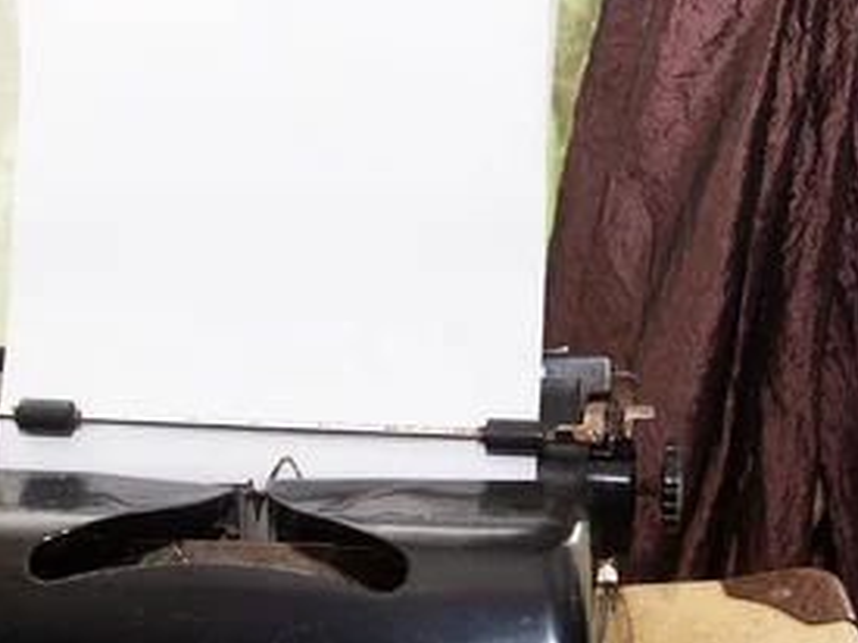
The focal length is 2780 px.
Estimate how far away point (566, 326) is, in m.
1.349
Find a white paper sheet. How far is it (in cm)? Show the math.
Location: (279, 213)
Opposite edges: (17, 282), (541, 151)
Span in the image = sqrt((541 - 17)^2 + (282 - 151)^2) = 540 px
Real span ≈ 22.3 cm
Depth = focal length * real span / span in the image = 2780 * 22.3 / 540 = 114.8 cm
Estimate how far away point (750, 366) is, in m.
1.329
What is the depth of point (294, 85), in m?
1.139
